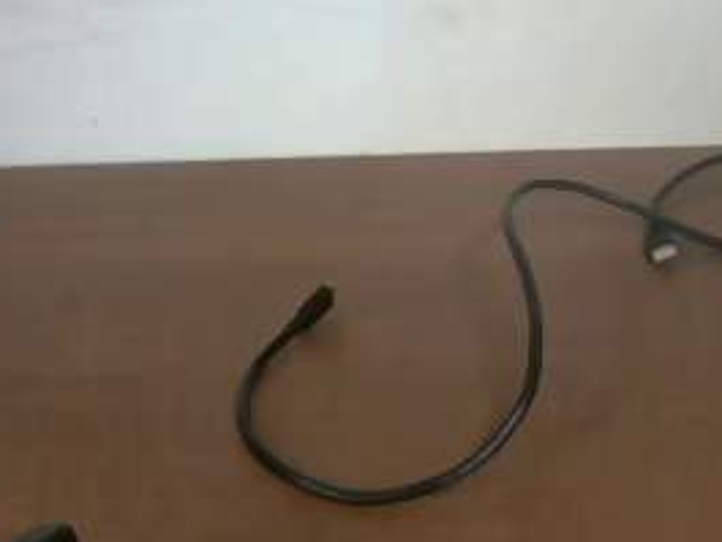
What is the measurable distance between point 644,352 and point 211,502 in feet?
0.65

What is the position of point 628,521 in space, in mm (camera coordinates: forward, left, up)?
(314, -98, -92)

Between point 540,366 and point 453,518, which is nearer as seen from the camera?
point 453,518

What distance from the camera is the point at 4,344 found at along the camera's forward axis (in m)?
0.49

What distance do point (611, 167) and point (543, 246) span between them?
0.11 m

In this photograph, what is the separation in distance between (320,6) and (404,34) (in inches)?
2.28

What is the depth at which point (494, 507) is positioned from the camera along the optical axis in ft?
1.09

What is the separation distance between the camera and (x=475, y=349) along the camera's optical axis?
1.384 ft

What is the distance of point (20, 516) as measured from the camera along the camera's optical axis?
1.236ft

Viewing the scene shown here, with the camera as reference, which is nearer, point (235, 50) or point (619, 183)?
point (619, 183)

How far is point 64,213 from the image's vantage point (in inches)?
24.78

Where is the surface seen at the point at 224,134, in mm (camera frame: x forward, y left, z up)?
(663, 94, 98)

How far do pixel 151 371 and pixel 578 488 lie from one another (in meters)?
0.22

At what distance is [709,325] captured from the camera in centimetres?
40.8

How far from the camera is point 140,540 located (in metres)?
0.35

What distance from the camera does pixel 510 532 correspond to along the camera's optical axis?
32.0 cm

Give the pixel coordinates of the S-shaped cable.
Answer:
(535,328)
